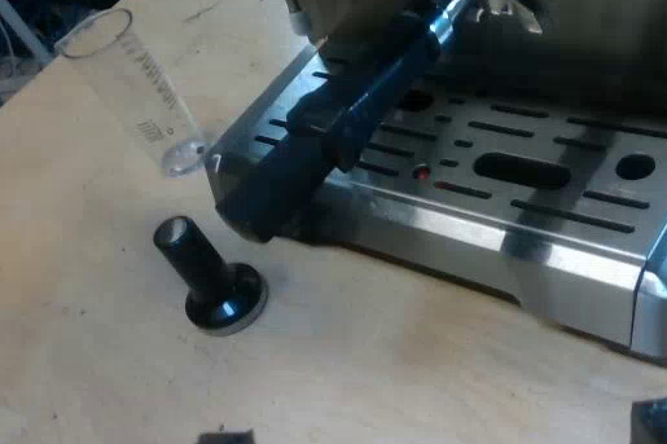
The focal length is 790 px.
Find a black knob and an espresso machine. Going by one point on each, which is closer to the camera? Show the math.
Black knob: at (228, 294), depth ≈ 47.9 cm
Espresso machine: at (567, 143), depth ≈ 42.1 cm
Compare the depths: 42.1 < 47.9
Closer: espresso machine
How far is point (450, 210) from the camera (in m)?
0.41
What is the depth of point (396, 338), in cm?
44.5
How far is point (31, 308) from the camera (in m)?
0.55
